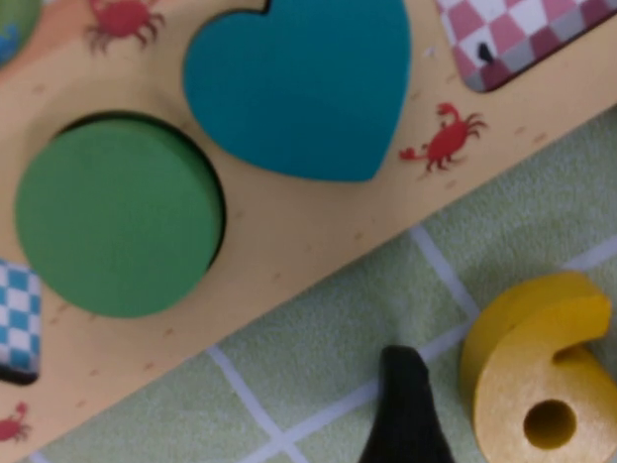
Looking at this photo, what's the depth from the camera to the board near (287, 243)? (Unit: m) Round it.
0.11 m.
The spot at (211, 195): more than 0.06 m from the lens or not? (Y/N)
Y.
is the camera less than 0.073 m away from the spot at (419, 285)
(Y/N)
N.
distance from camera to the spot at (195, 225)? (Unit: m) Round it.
0.10 m.
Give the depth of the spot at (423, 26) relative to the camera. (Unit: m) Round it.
0.10 m.
